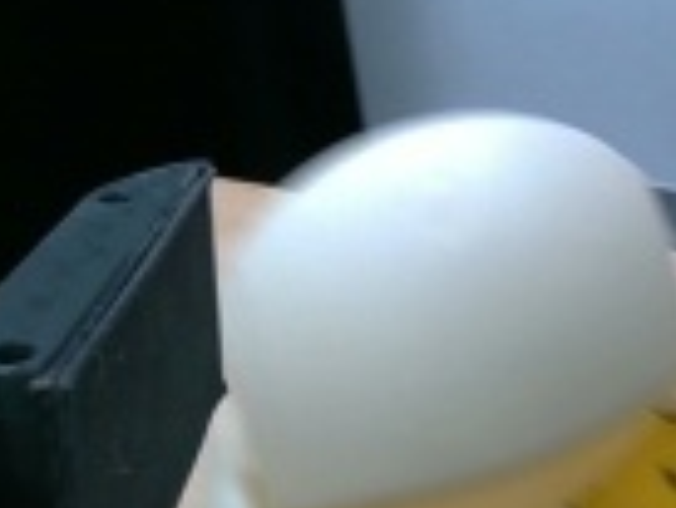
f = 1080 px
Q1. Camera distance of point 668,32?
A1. approximately 160.6 centimetres

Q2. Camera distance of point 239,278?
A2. approximately 19.7 centimetres

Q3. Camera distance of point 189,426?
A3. approximately 9.4 centimetres

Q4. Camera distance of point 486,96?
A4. approximately 191.0 centimetres

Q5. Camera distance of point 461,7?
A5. approximately 185.1 centimetres

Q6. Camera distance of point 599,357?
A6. approximately 19.4 centimetres

